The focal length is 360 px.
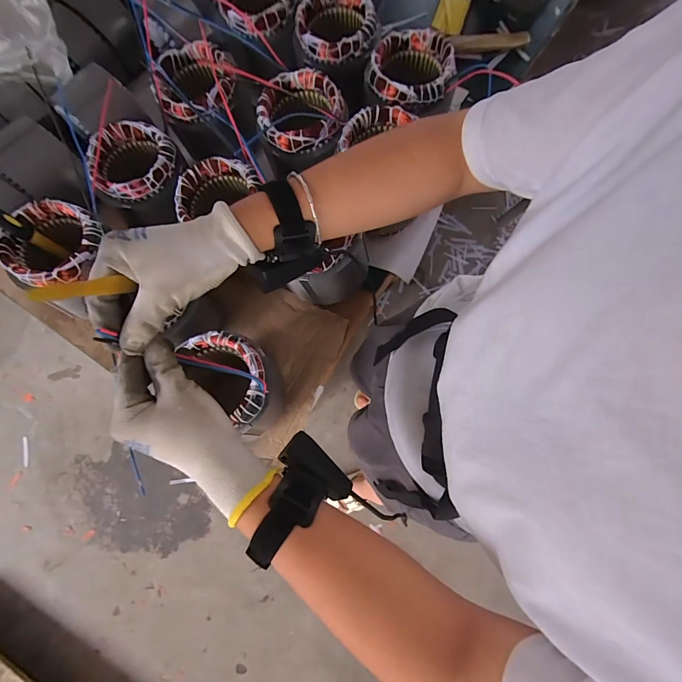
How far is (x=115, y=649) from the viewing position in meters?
1.197

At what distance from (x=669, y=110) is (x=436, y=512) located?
1.181ft

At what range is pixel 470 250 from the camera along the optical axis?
5.096 ft

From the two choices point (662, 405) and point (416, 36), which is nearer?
point (662, 405)

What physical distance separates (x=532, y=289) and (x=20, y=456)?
182.3 cm

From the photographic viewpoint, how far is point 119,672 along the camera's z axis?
1176mm

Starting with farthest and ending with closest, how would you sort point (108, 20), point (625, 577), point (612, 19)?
point (612, 19) > point (108, 20) > point (625, 577)

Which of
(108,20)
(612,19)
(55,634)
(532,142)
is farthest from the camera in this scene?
(612,19)

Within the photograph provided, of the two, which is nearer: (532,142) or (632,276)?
(632,276)

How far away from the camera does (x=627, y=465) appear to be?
16.5 cm

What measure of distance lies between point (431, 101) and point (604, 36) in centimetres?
188.3

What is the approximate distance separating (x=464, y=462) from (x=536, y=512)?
0.213 ft

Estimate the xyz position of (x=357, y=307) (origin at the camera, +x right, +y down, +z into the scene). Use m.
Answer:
(0.030, -0.060, 0.629)

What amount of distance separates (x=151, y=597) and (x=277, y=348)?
46.65 inches

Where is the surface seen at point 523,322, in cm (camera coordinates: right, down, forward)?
(11.7, -1.2, 23.0)

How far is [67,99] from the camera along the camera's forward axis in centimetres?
64.1

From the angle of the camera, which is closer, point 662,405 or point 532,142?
point 662,405

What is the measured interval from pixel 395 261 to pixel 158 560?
1367mm

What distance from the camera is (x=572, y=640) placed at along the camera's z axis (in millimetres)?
191

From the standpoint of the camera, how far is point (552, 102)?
0.231 metres

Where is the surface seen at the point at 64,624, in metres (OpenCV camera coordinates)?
(-0.931, 0.952, 1.202)

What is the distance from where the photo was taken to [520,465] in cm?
21.2

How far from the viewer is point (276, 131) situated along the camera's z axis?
1.870ft
